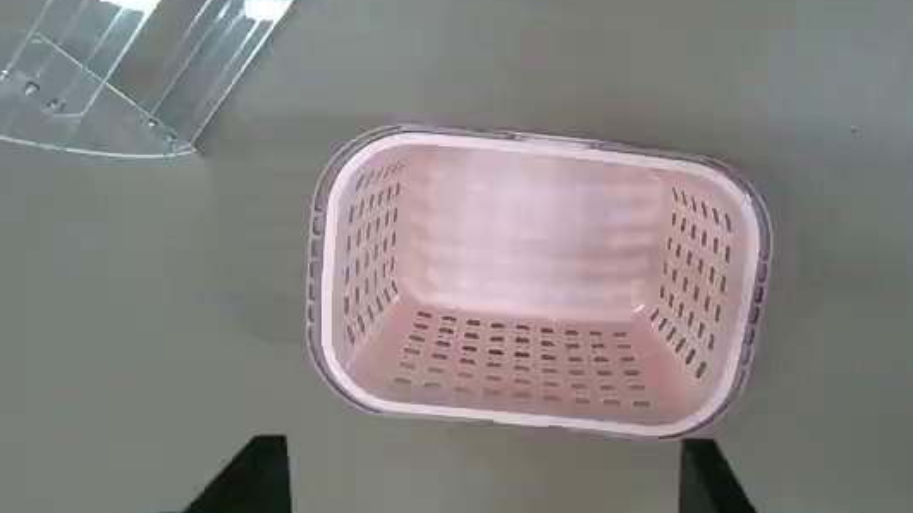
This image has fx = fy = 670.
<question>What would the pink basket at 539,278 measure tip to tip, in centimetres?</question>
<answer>30.1 cm</answer>
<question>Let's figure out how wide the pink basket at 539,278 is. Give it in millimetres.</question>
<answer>200 mm</answer>
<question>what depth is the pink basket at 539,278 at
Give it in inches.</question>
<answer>24.1 in</answer>
